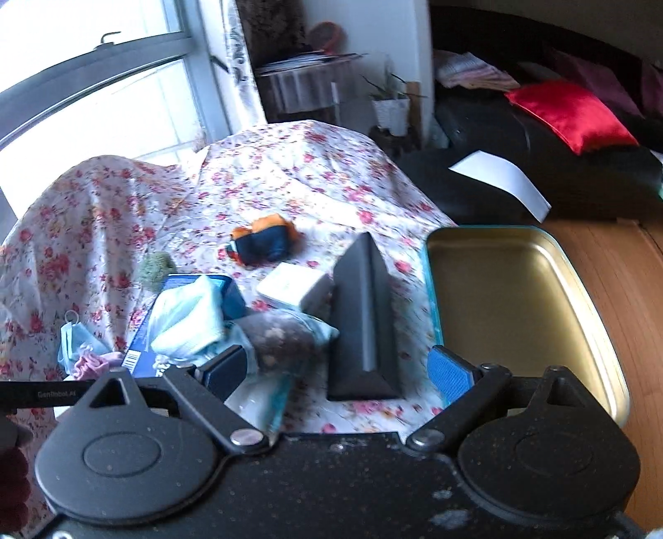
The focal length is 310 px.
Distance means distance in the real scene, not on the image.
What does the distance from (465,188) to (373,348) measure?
0.532 meters

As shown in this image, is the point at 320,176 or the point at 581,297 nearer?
the point at 581,297

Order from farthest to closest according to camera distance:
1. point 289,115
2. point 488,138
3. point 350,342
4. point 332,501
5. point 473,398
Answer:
1. point 289,115
2. point 488,138
3. point 350,342
4. point 473,398
5. point 332,501

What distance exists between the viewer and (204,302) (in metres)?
0.218

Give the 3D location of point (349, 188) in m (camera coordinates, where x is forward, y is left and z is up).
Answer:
(0.486, -0.019, 0.136)

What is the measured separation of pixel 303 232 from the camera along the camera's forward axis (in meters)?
0.416

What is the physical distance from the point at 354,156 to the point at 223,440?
589 mm

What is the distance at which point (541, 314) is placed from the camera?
29.7 cm

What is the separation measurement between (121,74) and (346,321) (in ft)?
3.367

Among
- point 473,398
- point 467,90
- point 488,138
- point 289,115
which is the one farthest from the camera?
point 467,90

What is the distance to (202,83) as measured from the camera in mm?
1064

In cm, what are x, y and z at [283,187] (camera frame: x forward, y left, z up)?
(51.8, 9.5, 14.9)

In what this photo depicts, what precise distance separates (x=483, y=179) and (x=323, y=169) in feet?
1.250

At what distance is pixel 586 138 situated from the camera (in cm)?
63.9

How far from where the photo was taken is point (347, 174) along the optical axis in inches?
20.67

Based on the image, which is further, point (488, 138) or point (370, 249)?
point (488, 138)

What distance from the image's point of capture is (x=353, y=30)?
0.848 metres

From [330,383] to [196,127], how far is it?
1308 mm

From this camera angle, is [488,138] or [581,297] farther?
[488,138]

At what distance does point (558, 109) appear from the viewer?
0.715m

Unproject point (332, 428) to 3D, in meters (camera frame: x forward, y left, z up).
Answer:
(0.235, 0.004, -0.129)

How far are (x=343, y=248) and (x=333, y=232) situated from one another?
0.028 m

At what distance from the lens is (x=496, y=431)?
0.058 m
